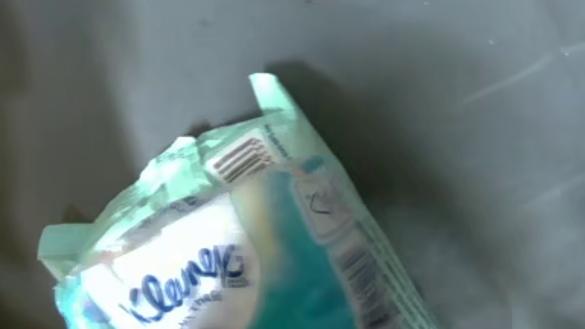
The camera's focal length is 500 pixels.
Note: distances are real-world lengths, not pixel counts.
The distance of the point at (570, 236) from the point at (351, 250) is about 9.0 centimeters.
The scene depth at the point at (450, 221) is 14.3 centimeters.
The actual distance between the point at (308, 98) and the point at (236, 252) is close to 6.5 centimeters.
The picture puts the point at (267, 183) at a depth of 8.8 centimeters.
The point at (267, 183) and the point at (108, 214) sit about 7.0 centimeters from each other.
Measured from the camera, the point at (570, 236) is 14.0 centimeters away.
Along the camera's viewing axis, the point at (236, 252) is 8.7 centimeters out.
The z-distance from the camera to the point at (108, 214) is 14.2 centimeters.
